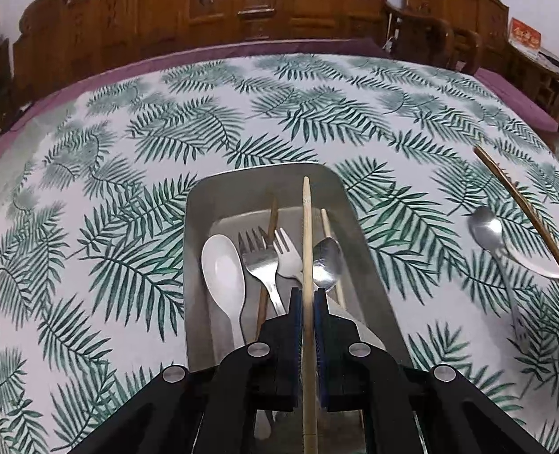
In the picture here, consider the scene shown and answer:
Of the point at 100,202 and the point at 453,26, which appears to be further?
the point at 453,26

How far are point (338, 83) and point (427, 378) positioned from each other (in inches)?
19.68

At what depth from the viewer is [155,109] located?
413 millimetres

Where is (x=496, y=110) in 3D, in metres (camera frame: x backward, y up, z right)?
(-0.438, 0.274, 0.489)

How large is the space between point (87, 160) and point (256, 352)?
0.419m

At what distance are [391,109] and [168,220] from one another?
0.370 meters

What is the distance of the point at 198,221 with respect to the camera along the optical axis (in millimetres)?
217

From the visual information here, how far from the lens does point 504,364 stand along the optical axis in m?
0.154

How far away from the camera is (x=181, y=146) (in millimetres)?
337

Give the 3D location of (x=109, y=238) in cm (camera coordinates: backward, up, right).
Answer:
(-25.1, -1.2, -18.3)

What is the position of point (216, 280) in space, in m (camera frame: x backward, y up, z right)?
(-0.204, -0.041, -0.049)

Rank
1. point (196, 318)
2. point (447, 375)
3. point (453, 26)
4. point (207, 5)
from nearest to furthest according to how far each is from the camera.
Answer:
1. point (447, 375)
2. point (196, 318)
3. point (453, 26)
4. point (207, 5)

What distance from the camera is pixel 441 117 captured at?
387mm

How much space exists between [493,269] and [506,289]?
26 millimetres

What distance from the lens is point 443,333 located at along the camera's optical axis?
0.597 ft

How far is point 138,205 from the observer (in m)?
0.277

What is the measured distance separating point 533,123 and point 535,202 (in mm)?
863

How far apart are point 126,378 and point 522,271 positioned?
395 mm

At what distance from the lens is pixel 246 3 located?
0.901 meters

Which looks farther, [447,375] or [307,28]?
[307,28]

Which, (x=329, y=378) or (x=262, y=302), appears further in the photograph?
(x=262, y=302)

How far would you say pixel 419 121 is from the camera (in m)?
0.374

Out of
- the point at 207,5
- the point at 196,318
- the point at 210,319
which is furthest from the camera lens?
the point at 207,5
